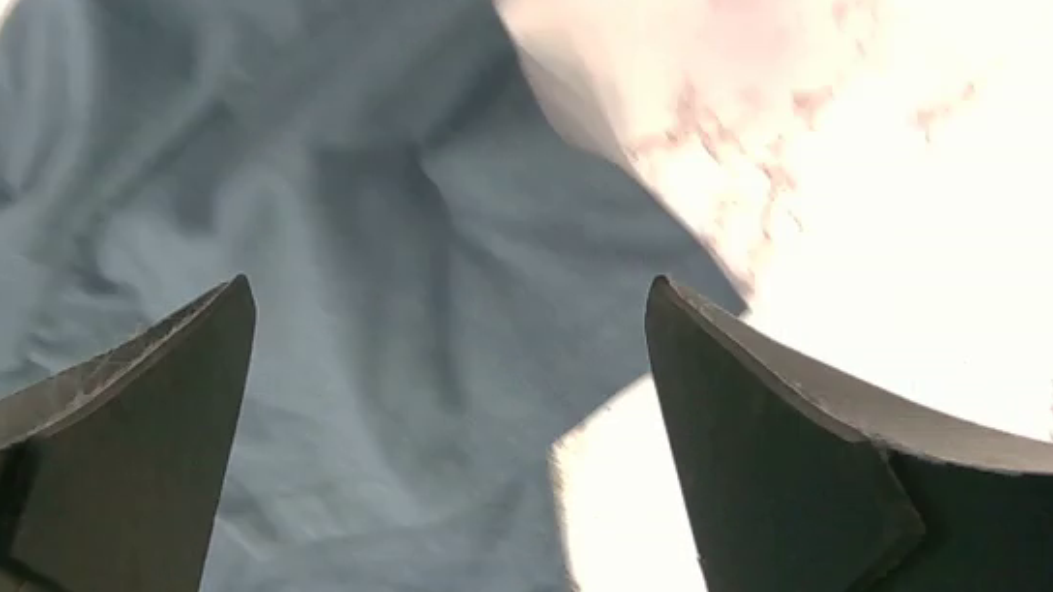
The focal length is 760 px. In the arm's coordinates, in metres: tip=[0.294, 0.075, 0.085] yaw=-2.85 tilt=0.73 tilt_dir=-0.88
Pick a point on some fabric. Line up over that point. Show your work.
Fabric: pixel (252, 76)
Spot straight below the gripper: (535, 217)
Gap right in the image ~ -0.077 m
Gap up in the image ~ 0.041 m
Image right, in the arm's axes = (cos(yaw), sin(yaw)) = (cos(-2.85), sin(-2.85)) = (-0.958, -0.287)
Image up, in the arm's axes = (-sin(yaw), cos(yaw)) = (0.287, -0.958)
Move = gap right * image right + gap up * image up = -0.077 * (-0.958, -0.287) + 0.041 * (0.287, -0.958) = (0.086, -0.017) m
Goal = tip + move = (0.294, 0.075) + (0.086, -0.017) = (0.380, 0.058) m
Distance to move = sqrt(0.086**2 + (-0.017)**2) = 0.088 m
Lined up already (within 0.02 m)? 0.088 >= 0.02, so no
